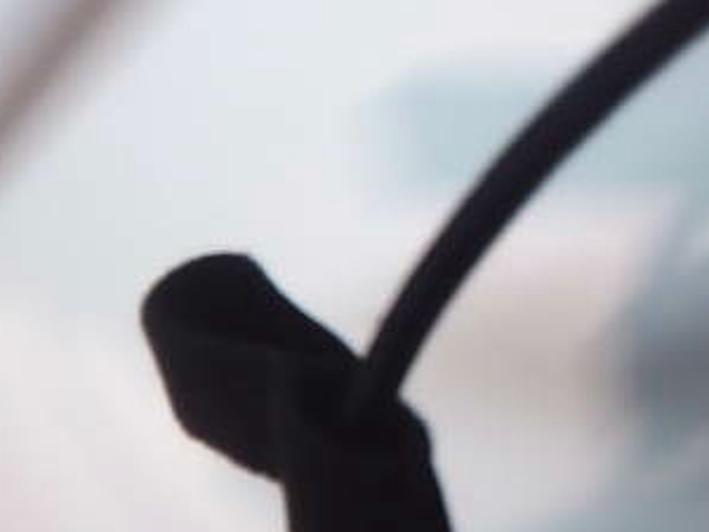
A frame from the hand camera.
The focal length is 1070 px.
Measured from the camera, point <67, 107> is 147 mm away.
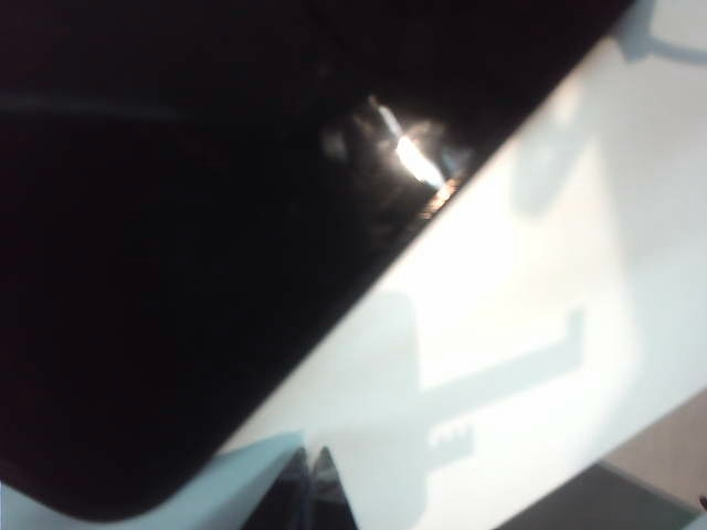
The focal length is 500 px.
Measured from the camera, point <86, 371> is 83 mm away.
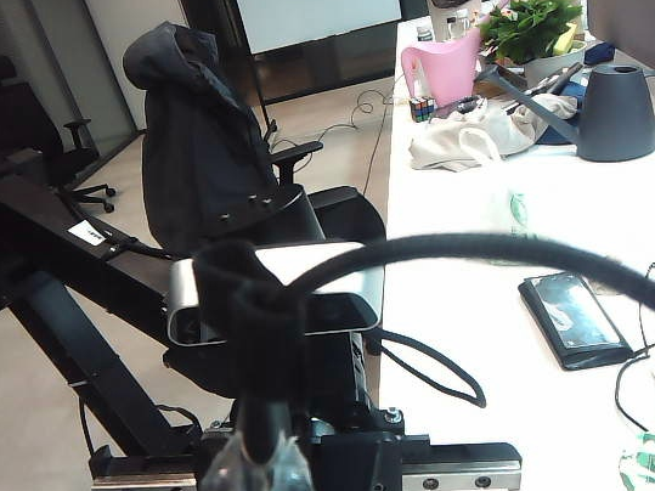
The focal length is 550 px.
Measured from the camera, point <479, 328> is 778 mm away.
